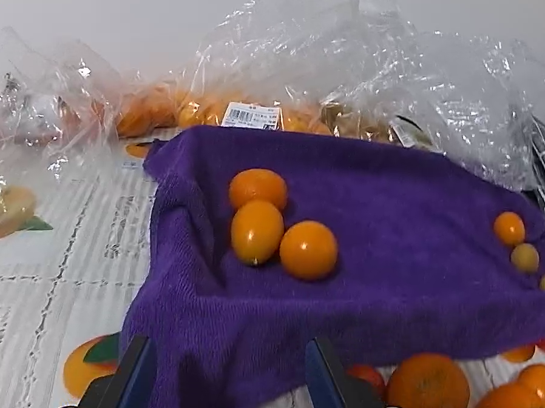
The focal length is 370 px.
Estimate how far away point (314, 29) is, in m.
0.379
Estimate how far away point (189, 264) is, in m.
0.172
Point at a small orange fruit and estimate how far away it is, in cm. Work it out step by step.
Position in the image: (255, 227)
Edges: (257, 199), (257, 265)
Span in pixels = 265 - 199 = 66 px
Actual span ≈ 4.0 cm
Distance from the camera = focal length × actual span / span in pixels = 370 × 4.0 / 66 = 22.4 cm
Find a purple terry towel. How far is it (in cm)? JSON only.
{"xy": [423, 276], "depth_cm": 23.1}
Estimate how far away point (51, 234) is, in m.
0.235
